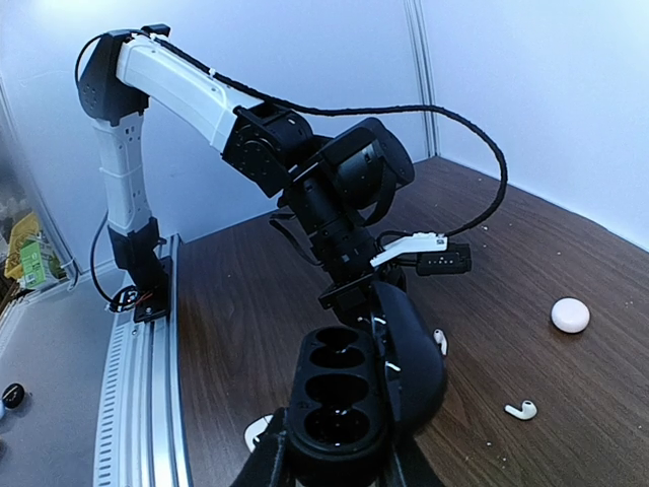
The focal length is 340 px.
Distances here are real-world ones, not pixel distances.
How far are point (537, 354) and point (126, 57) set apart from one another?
0.563m

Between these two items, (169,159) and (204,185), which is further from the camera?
(204,185)

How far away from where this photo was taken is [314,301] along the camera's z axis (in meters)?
0.481

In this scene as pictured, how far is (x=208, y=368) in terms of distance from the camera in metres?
0.402

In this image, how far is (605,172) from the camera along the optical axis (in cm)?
45.4

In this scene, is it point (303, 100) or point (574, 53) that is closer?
point (574, 53)

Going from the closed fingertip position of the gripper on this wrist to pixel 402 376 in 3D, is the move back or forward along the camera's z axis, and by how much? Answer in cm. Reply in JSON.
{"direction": "back", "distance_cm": 2.3}

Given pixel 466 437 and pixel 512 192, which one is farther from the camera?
pixel 512 192

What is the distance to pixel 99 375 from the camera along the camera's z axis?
1.338 ft

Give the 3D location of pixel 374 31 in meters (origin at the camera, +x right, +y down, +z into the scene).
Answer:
(0.113, -0.519, 0.741)

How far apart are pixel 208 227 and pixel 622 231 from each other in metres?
0.874

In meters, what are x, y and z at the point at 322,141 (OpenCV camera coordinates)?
(-0.006, -0.099, 0.332)

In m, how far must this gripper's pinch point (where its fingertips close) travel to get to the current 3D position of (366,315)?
0.243

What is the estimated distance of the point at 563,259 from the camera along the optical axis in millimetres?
435

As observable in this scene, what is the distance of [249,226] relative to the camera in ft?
2.418

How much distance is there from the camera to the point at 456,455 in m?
0.253

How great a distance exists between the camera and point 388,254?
32.1 cm

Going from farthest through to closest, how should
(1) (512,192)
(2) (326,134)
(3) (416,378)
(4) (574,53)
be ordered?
(2) (326,134) → (1) (512,192) → (4) (574,53) → (3) (416,378)

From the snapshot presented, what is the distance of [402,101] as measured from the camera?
2.785 feet

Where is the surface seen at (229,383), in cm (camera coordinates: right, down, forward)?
(-12.0, 17.0, 37.8)

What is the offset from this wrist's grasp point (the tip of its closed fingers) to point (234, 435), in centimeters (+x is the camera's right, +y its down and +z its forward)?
(-10.1, 14.9, 22.0)

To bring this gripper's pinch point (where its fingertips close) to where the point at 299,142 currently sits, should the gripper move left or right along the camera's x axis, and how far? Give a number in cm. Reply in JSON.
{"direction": "left", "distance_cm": 2.9}

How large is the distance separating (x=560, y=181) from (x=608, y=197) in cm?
11.3

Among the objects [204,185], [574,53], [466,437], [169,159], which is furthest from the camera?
[204,185]

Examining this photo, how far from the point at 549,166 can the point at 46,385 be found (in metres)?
0.996

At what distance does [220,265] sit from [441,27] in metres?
0.738

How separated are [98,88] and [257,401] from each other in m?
0.411
